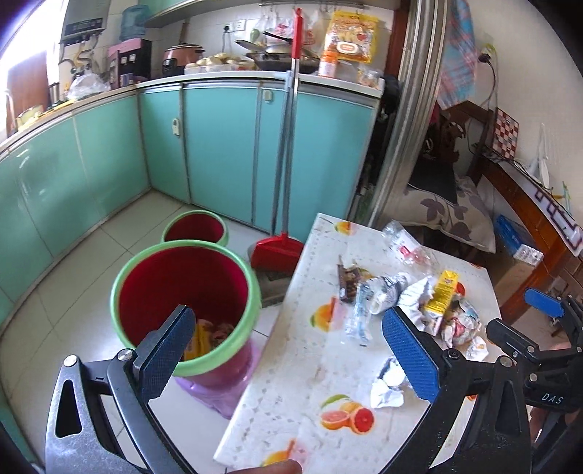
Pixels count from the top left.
1. what depth is the brown wrapper at column 347, row 282 at
(in inches) Tell me briefly.
That's 15.1 in.
2. The table at column 291, row 401 — depth (inches)? Tell me briefly.
Roughly 9.4 in from the viewpoint.
3. From the camera, how far is pixel column 443, row 79 (inches)? Tell me briefly.
That's 14.0 in.
4. At what distance from the camera does the teal cabinets at column 218, row 145 appear (inches)? Tell me briefly.
It's roughly 35.9 in from the lens.
5. I'd like the distance from the camera to pixel column 334, row 230. (in inches) Tell me briefly.
Pixel column 334, row 230 sits about 20.0 in away.
6. Find out if pixel column 369, row 57 is farther than 60 in from the camera
Write 1 for yes and 0 for no.
0
